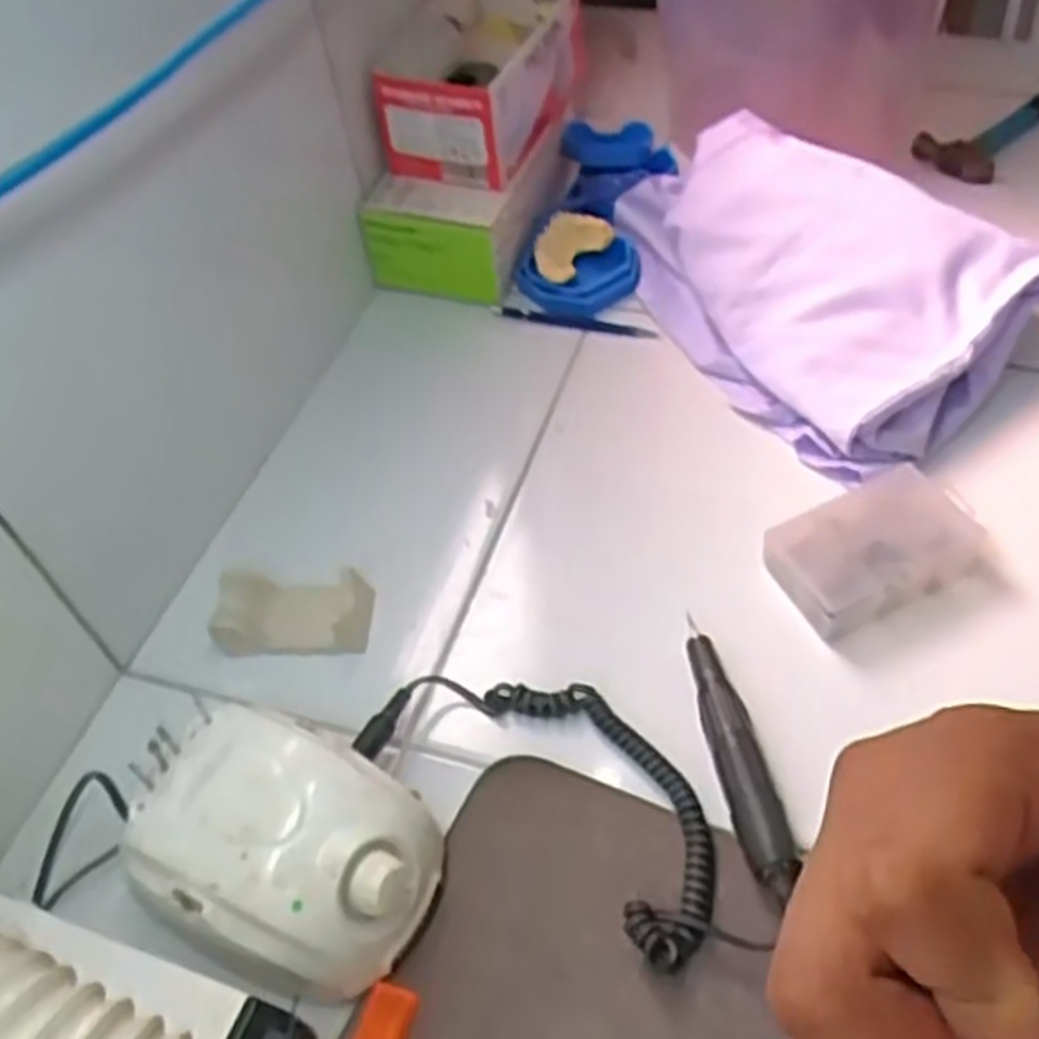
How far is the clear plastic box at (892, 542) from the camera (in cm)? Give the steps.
Edge pixels: (780, 589), (966, 509)
True span ~ 12.7 cm
Apparent span = sqrt((966 - 780)**2 + (589 - 509)**2) = 202 px
Focal length ~ 1020 px
Distance = focal length * true span / apparent span = 1020 * 12.7 / 202 = 64.1 cm
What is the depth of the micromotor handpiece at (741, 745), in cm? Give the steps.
Edge pixels: (690, 617), (786, 906)
True span ~ 17.0 cm
Apparent span = sqrt((786 - 690)**2 + (906 - 617)**2) = 305 px
Distance = focal length * true span / apparent span = 1020 * 17.0 / 305 = 56.9 cm
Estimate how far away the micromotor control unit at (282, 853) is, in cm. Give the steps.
Edge pixels: (131, 766), (422, 922)
True span ~ 16.8 cm
Apparent span = sqrt((422 - 131)**2 + (922 - 766)**2) = 330 px
Distance = focal length * true span / apparent span = 1020 * 16.8 / 330 = 51.9 cm
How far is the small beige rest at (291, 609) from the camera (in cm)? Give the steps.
Edge pixels: (213, 612), (373, 611)
True span ~ 10.3 cm
Apparent span = sqrt((373 - 213)**2 + (612 - 611)**2) = 160 px
Distance = focal length * true span / apparent span = 1020 * 10.3 / 160 = 65.7 cm
